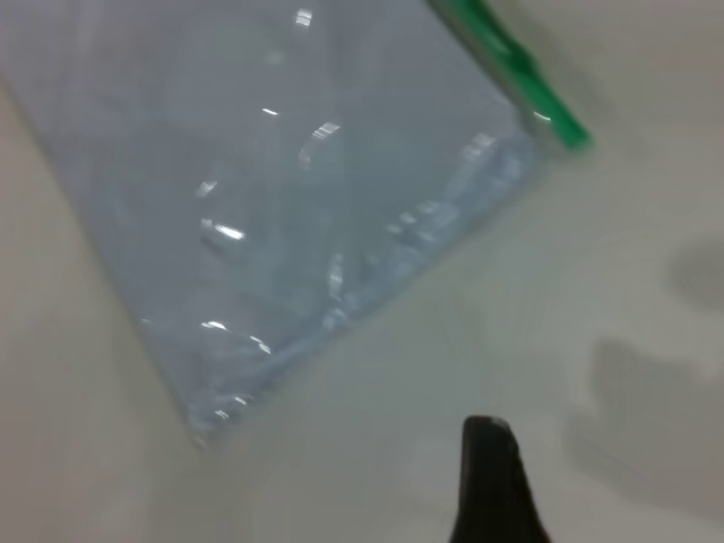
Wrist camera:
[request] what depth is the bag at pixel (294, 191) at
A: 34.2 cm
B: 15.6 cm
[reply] A
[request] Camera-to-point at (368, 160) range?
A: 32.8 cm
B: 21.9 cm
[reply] A
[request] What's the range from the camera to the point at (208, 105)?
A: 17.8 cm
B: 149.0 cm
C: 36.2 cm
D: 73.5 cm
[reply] C
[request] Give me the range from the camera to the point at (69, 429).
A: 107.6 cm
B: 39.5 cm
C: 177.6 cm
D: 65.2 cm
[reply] B
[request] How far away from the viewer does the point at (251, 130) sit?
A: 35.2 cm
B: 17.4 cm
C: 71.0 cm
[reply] A
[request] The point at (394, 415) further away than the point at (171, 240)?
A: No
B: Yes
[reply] A
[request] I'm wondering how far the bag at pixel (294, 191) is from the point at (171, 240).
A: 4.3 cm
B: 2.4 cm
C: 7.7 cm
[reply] C
